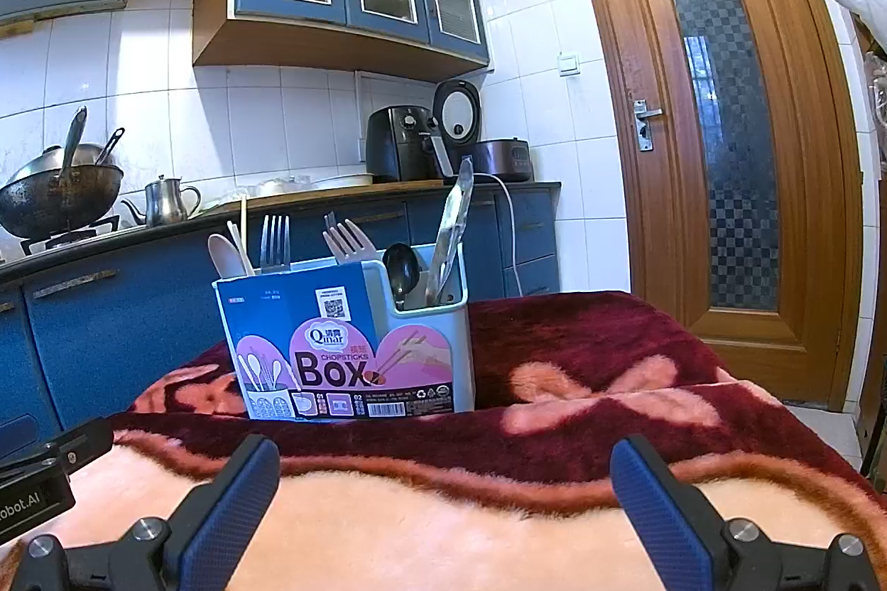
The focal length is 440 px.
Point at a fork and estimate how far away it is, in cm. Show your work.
Location: (349, 243)
Opposite edges: (339, 223), (360, 260)
Size in the image = sqrt((360 - 339)^2 + (260 - 223)^2) = 43 px
Real size: about 2.7 cm
Distance = focal length * real size / size in the image = 440 * 2.7 / 43 = 27.6 cm
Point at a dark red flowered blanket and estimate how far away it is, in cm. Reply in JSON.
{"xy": [439, 579], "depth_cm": 15.1}
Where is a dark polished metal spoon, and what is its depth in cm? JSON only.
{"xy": [400, 258], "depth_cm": 32.6}
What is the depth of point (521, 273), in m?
1.44
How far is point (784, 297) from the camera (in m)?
1.11
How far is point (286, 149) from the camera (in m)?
1.29
